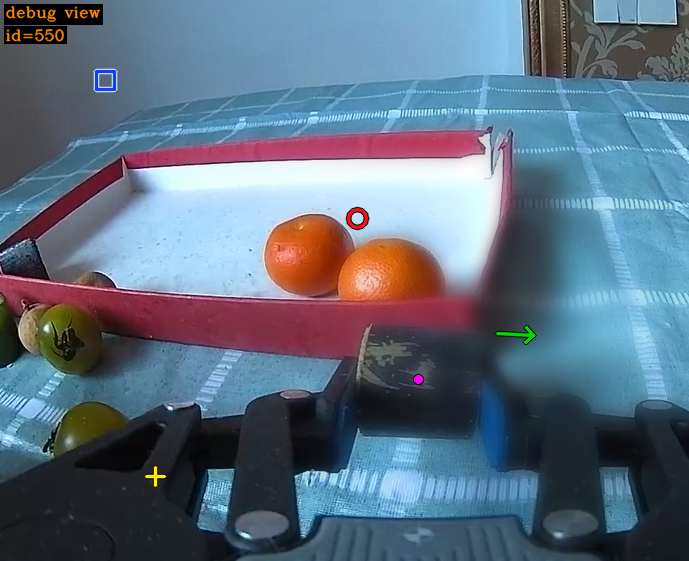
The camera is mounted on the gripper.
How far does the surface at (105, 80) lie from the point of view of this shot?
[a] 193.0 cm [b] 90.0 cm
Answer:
b
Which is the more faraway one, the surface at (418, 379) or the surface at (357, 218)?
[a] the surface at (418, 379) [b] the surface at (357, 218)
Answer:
b
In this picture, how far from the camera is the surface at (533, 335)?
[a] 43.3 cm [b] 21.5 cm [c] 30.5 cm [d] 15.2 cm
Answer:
b
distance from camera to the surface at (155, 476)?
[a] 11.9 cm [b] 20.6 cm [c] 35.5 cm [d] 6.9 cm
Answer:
d
